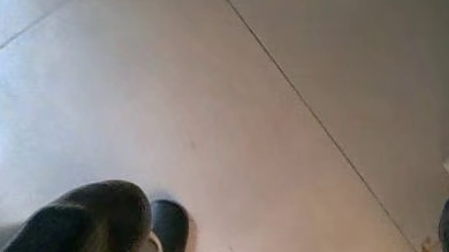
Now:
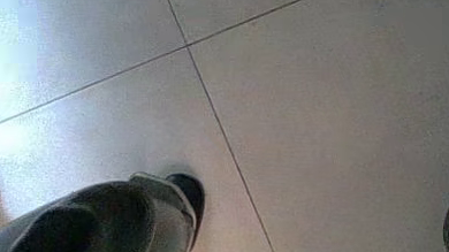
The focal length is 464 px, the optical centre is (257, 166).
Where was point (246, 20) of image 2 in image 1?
out of view
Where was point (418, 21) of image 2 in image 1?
out of view
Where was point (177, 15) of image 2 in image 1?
out of view
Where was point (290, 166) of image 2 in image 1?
[296, 13]
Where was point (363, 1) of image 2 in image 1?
out of view
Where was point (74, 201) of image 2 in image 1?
on the gripper
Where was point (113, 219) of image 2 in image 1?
on the gripper
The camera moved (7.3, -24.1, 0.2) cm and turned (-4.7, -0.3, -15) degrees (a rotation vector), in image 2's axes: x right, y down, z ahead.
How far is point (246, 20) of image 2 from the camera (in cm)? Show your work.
Same point in image 1: out of view, so can't triangulate
Estimated depth ≈ 59.4 cm
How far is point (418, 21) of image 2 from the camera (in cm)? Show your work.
Same point in image 1: out of view, so can't triangulate
Estimated depth ≈ 60.9 cm
